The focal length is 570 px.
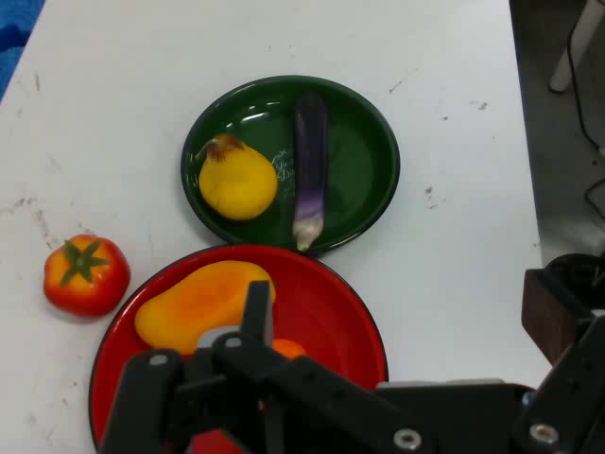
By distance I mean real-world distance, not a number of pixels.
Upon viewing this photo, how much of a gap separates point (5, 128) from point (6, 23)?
246mm

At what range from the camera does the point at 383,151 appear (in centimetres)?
59.6

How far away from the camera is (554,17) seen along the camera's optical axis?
1.557 metres

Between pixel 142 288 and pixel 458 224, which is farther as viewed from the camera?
pixel 458 224

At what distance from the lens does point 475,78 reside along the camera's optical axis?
0.669 m

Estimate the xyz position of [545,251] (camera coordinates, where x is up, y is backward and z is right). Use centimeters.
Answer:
(-5.2, -120.9, 50.9)

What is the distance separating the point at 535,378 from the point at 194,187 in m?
0.358

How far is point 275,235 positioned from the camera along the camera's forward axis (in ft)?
1.856

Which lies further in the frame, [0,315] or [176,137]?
[176,137]

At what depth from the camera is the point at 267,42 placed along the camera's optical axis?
2.294 ft

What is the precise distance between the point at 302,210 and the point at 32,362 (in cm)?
27.5

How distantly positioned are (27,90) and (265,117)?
0.915ft

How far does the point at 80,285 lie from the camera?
18.97 inches

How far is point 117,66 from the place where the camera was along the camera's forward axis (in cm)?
68.2

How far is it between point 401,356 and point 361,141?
23.6 centimetres

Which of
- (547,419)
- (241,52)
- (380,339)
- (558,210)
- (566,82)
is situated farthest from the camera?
(566,82)

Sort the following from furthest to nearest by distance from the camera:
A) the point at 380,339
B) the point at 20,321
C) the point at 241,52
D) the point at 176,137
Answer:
the point at 241,52 > the point at 176,137 > the point at 20,321 > the point at 380,339

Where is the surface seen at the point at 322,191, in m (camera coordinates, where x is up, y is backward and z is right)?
(0.034, -0.551, 0.019)

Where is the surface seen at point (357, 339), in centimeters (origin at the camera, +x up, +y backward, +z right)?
(-9.6, -48.4, 4.6)

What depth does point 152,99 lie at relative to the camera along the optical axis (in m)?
0.657

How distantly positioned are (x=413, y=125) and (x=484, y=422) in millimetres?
559

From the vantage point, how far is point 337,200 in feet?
1.920

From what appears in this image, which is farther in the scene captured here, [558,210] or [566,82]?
[566,82]
